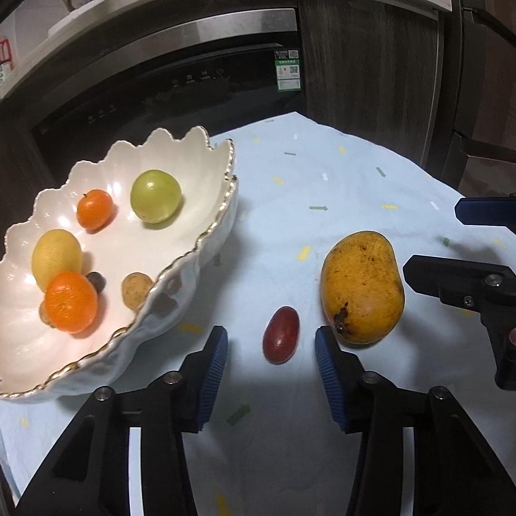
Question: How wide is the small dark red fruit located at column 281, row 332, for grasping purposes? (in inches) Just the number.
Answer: 0.7

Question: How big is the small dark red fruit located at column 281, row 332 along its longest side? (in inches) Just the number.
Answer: 1.3

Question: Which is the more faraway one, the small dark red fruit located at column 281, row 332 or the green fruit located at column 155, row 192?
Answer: green fruit

